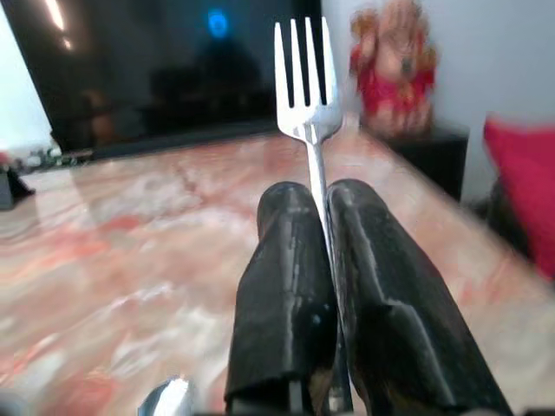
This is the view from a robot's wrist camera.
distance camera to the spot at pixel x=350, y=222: 8 cm
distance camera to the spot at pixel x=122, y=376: 25 cm
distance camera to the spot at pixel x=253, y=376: 7 cm
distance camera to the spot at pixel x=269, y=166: 62 cm
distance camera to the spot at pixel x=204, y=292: 32 cm
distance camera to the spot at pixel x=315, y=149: 11 cm
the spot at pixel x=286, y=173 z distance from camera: 58 cm
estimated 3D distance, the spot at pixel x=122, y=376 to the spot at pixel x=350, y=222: 24 cm
